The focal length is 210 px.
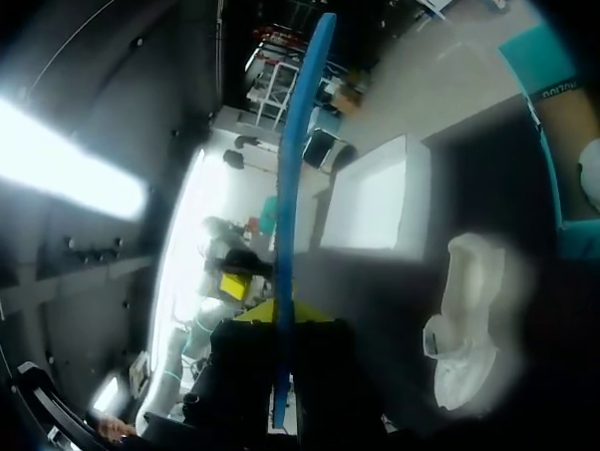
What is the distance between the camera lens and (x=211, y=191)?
14.367ft

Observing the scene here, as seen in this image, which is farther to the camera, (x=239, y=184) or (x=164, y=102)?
(x=239, y=184)

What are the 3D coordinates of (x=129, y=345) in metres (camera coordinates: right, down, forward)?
(-4.305, 3.149, 3.375)

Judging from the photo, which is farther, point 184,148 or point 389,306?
point 184,148

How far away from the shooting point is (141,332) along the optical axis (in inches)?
154.02

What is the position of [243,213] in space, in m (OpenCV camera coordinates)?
(-1.237, -0.272, 4.513)

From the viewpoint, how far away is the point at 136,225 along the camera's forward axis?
3494 millimetres

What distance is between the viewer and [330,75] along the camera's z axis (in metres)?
2.659

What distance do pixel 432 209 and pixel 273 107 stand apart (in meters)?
4.784

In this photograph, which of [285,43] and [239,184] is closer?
[285,43]

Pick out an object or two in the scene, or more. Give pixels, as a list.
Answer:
- insole (288, 181)
- sneaker (467, 330)

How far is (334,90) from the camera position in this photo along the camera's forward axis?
283.0cm

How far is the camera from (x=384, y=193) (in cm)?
62.3

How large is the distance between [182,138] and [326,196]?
4.682 m

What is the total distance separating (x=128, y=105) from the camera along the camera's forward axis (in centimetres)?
186.5

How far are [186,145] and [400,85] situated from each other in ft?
15.010

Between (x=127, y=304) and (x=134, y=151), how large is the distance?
337.6 centimetres

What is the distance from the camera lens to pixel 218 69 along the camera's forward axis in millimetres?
3269
